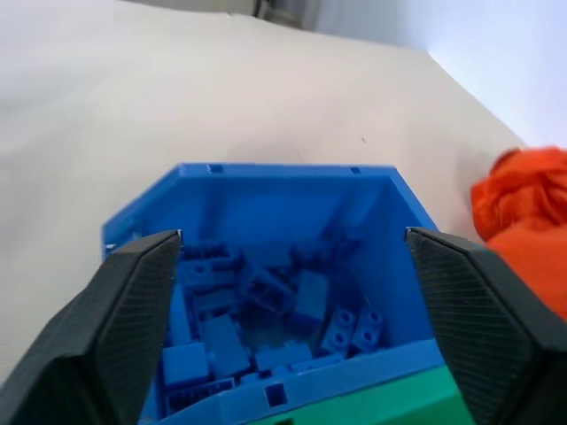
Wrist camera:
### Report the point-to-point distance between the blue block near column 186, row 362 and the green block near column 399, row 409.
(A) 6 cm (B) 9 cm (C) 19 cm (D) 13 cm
B

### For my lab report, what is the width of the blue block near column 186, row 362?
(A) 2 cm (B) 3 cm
A

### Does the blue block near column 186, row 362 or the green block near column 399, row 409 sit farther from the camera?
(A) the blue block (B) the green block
A

